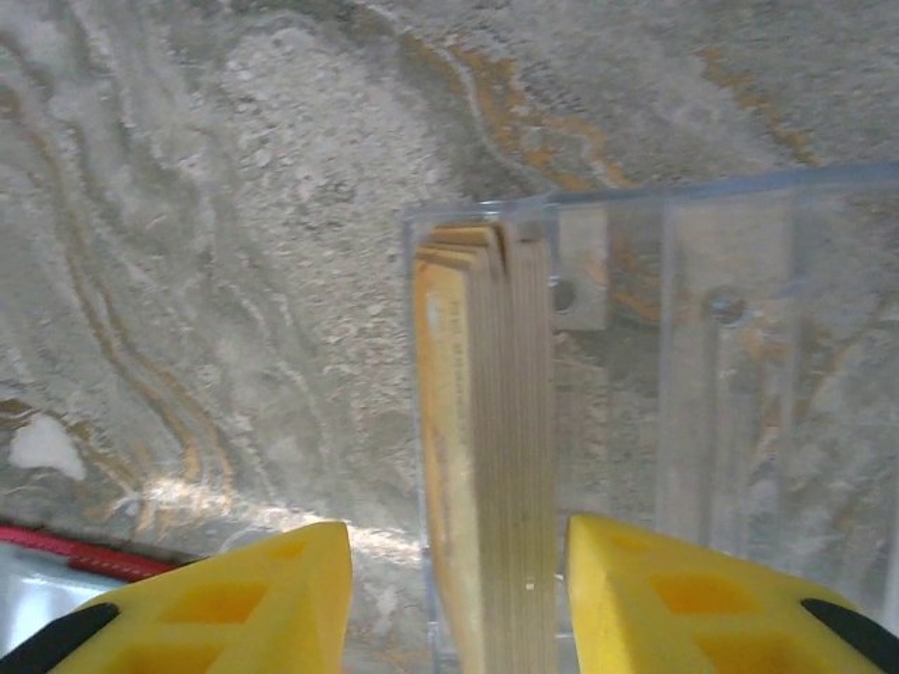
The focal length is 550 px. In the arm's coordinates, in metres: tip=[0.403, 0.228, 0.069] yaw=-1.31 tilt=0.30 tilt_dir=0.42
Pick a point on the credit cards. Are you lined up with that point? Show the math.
Credit cards: pixel (492, 464)
Going straight down, the gripper lands at: (465, 442)
Offset right in the image ≈ 0.005 m
Offset up in the image ≈ 0.016 m, after correcting for the viewing angle (in raw pixels, the point is below the landing spot)
Image right, in the arm's axes = (cos(yaw), sin(yaw)) = (cos(-1.31), sin(-1.31)) = (0.258, -0.966)
Image up, in the arm's axes = (-sin(yaw), cos(yaw)) = (0.966, 0.258)
Move = offset right × image right + offset up × image up = 0.005 × (0.258, -0.966) + 0.016 × (0.966, 0.258) = (0.017, -0.001) m
New position = tip + move = (0.403, 0.228) + (0.017, -0.001) = (0.420, 0.227) m
Length of the move = √(0.017² + (-0.001)²) = 0.017 m
Lined up (within 0.02 m)? 0.017 < 0.02, so yes
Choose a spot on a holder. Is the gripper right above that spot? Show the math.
Holder: pixel (728, 407)
Going straight down, the gripper lands at: (465, 442)
Offset right in the image ≈ 0.067 m
Offset up in the image ≈ 0.009 m
Image right, in the arm's axes = (cos(yaw), sin(yaw)) = (cos(-1.31), sin(-1.31)) = (0.258, -0.966)
Image up, in the arm's axes = (-sin(yaw), cos(yaw)) = (0.966, 0.258)
Move = offset right × image right + offset up × image up = 0.067 × (0.258, -0.966) + 0.009 × (0.966, 0.258) = (0.026, -0.062) m
New position = tip + move = (0.403, 0.228) + (0.026, -0.062) = (0.429, 0.166) m
Length of the move = √(0.026² + (-0.062)²) = 0.067 m
Lined up (within 0.02 m)? 0.067 ≥ 0.02, so no
